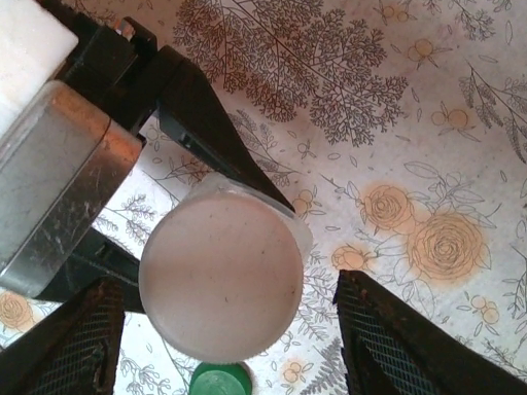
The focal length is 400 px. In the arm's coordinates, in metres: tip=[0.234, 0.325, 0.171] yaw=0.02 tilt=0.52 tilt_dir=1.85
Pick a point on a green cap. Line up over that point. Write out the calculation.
Green cap: pixel (214, 382)
Going straight down, the gripper lands at: (235, 282)
Gap right in the picture ≈ -0.034 m
Gap up in the picture ≈ -0.105 m
Picture right, in the arm's axes = (cos(yaw), sin(yaw)) = (cos(0.02), sin(0.02)) = (1.000, 0.020)
Picture up, in the arm's axes = (-sin(yaw), cos(yaw)) = (-0.020, 1.000)
Move = gap right × picture right + gap up × picture up = -0.034 × (1.000, 0.020) + (-0.105) × (-0.020, 1.000) = (-0.032, -0.106) m
New position = tip + move = (0.234, 0.325) + (-0.032, -0.106) = (0.202, 0.219) m
Distance to move = √((-0.032)² + (-0.106)²) = 0.111 m
Lined up to begin with (within 0.02 m)? 0.111 ≥ 0.02, so no
